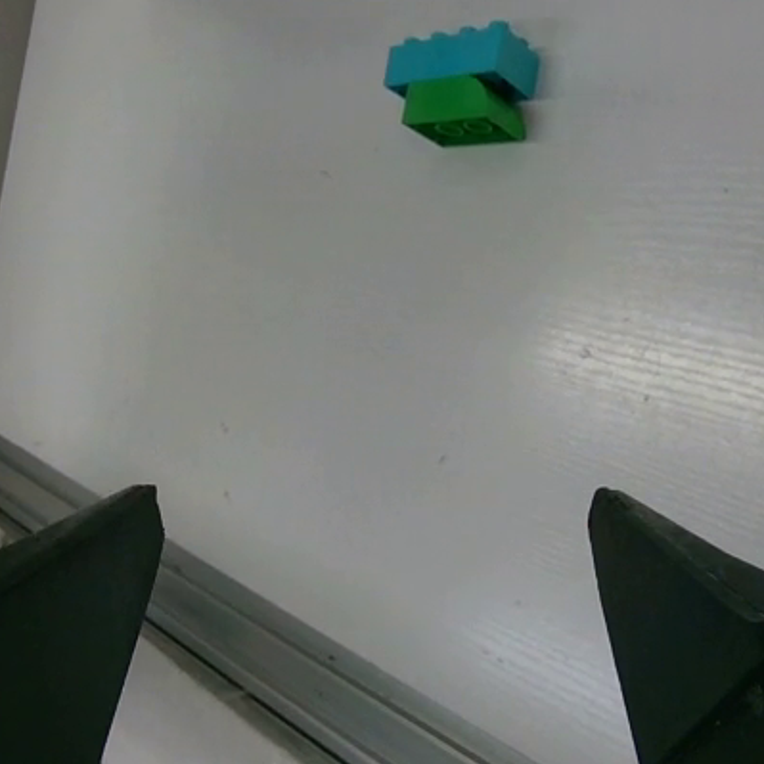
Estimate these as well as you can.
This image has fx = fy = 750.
Turn the photo upside down with a half-turn. Is the green lego at 466,115 then to the right or left of the metal rail at 347,694?
left
If you reflected this image in a mirror held along its side edge, would the reflection show the metal rail at 347,694 to the right or left of the green lego at 466,115?
right
